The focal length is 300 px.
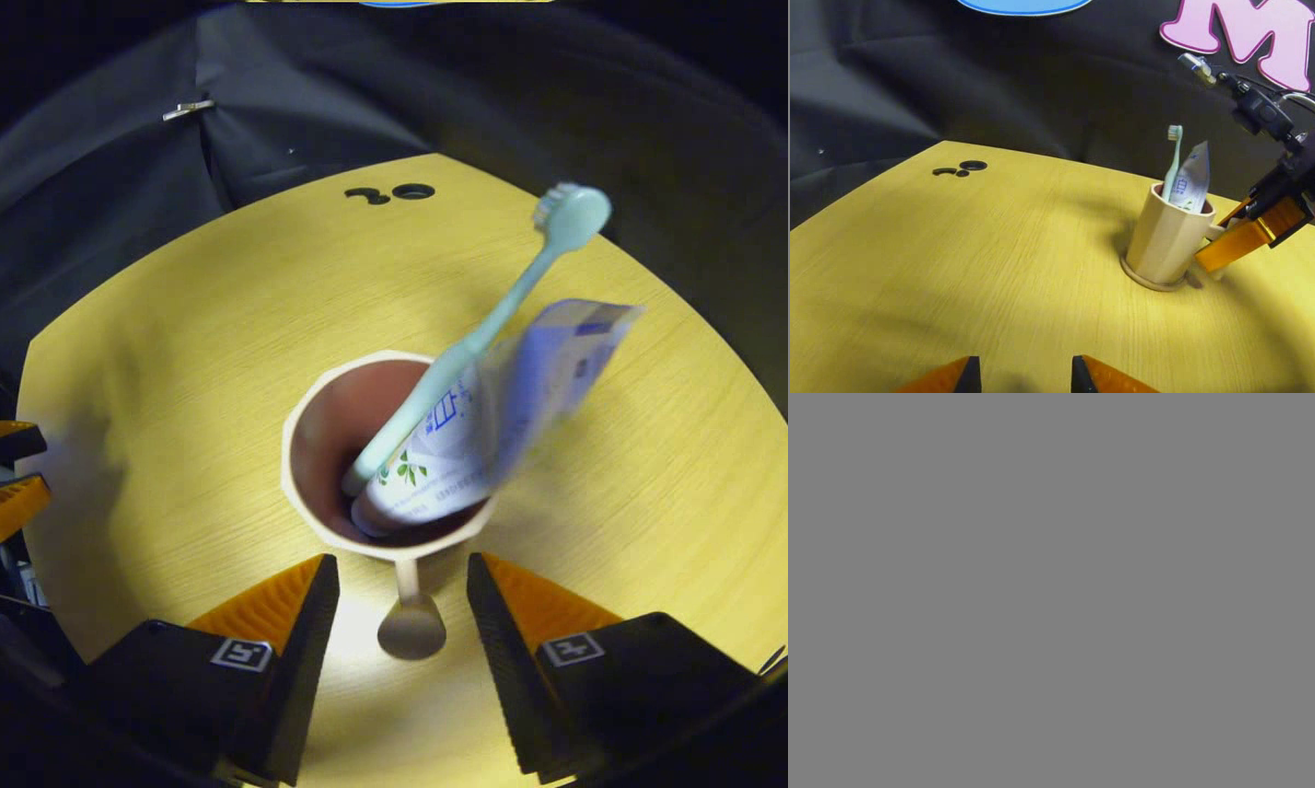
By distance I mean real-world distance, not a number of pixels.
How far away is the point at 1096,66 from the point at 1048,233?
0.37m

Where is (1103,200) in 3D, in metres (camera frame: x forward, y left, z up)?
(0.504, -0.088, -0.006)

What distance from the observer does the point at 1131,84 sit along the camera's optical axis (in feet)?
1.71

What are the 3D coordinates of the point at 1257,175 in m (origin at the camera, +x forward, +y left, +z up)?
(0.573, -0.483, 0.074)

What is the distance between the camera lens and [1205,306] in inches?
11.40

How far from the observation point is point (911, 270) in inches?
10.75

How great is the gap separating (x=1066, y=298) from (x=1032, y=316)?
0.04 m

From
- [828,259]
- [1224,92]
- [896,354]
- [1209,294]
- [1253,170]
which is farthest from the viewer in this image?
[1253,170]

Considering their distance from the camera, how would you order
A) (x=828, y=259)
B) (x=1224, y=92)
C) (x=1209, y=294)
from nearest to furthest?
(x=828, y=259) → (x=1209, y=294) → (x=1224, y=92)

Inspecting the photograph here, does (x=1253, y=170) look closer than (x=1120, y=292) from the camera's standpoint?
No

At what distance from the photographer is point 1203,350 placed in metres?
0.23

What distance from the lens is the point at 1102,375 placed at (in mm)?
110

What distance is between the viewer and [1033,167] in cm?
59.3

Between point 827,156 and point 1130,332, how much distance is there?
0.72 m

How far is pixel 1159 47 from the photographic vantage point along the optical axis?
1.510 ft

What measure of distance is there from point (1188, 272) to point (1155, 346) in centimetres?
15.1

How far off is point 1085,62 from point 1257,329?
0.55m

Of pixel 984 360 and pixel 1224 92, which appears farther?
pixel 1224 92

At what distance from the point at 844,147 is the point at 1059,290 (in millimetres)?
617

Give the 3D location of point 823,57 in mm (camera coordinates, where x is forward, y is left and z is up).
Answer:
(449, 500, 394)

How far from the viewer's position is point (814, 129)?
1.635 feet

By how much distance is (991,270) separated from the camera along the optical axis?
0.30 m

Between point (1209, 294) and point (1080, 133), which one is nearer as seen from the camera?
point (1209, 294)
